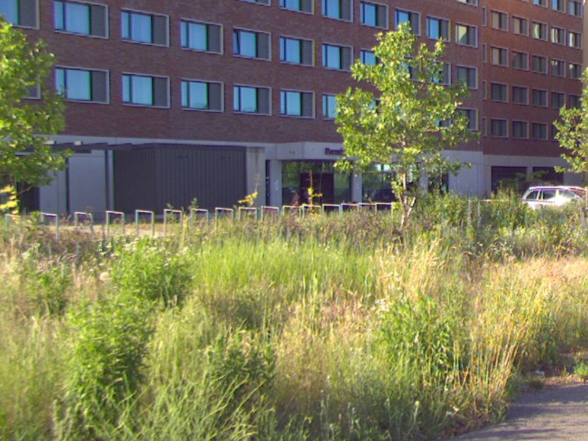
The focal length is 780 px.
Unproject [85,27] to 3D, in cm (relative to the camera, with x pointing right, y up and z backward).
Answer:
(-963, 872, -3810)

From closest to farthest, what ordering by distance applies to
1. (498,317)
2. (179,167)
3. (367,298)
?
(498,317), (367,298), (179,167)

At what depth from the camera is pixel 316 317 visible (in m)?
6.88

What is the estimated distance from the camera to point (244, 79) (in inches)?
1724

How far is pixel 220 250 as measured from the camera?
8825 millimetres

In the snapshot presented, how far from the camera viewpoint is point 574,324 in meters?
7.92

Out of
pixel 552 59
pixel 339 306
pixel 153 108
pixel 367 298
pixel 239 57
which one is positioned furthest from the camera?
pixel 552 59

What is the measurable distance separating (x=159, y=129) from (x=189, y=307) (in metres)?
33.9

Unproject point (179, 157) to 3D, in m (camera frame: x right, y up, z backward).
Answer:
(-4.62, 2.51, -32.91)

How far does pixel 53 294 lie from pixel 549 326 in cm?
472

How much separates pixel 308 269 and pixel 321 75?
4018 cm

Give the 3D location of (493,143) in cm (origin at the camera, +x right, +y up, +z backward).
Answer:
(1709, 631, -6527)

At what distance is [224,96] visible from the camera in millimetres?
43023

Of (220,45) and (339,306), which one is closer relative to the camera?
(339,306)

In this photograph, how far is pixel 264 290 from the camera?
7917mm

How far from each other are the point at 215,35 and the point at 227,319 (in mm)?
37222

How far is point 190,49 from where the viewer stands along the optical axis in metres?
41.6

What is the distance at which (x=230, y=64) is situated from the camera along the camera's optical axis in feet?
142

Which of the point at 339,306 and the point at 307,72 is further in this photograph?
the point at 307,72

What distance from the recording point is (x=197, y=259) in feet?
29.7

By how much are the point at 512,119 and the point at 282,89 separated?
29.1 m

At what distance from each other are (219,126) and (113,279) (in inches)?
1438

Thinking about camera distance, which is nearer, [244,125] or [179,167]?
[179,167]
